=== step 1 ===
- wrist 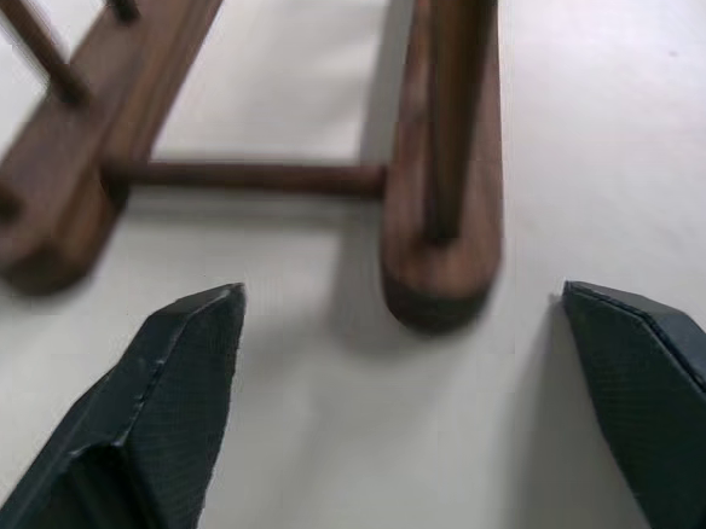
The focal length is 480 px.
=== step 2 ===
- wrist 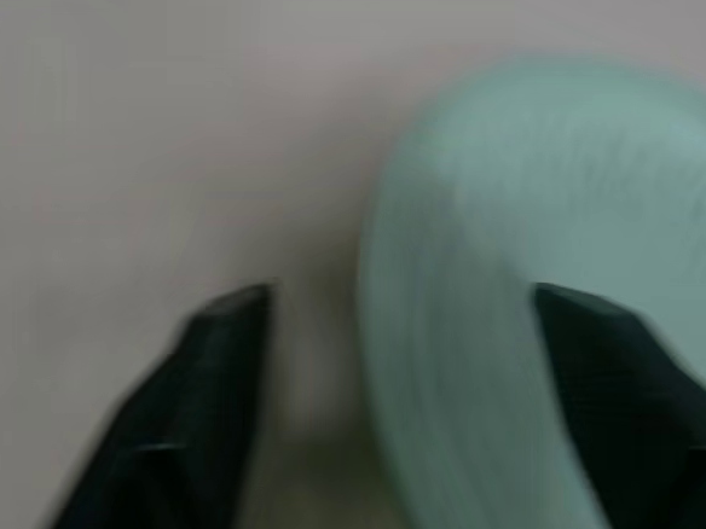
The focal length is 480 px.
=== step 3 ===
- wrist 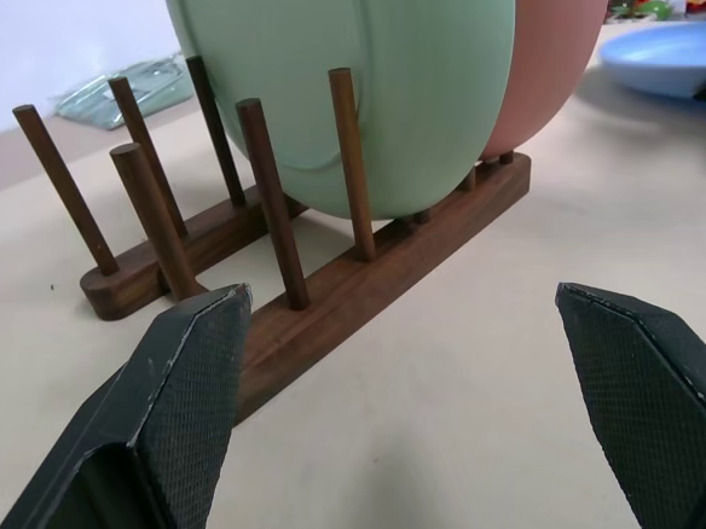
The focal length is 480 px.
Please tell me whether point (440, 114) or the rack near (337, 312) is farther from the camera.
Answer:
rack near (337, 312)
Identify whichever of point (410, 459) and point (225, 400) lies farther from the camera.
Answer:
point (410, 459)
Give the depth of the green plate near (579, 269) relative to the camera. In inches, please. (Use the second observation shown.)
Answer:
5
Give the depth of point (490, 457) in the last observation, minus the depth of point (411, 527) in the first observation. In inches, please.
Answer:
2
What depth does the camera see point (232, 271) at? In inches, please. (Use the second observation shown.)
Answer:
4
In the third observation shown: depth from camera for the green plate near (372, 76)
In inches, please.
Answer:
6
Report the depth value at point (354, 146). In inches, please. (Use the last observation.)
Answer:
7
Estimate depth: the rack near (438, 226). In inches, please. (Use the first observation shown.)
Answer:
3
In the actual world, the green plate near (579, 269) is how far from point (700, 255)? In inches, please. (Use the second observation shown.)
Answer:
2
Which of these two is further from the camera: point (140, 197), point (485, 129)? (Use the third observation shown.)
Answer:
point (485, 129)
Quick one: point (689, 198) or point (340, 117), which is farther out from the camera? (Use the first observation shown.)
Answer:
point (340, 117)
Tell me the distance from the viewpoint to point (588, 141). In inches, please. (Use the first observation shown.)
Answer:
5
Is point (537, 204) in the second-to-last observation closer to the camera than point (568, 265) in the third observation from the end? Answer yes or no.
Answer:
no
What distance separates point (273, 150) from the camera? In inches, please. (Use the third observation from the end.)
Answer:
5
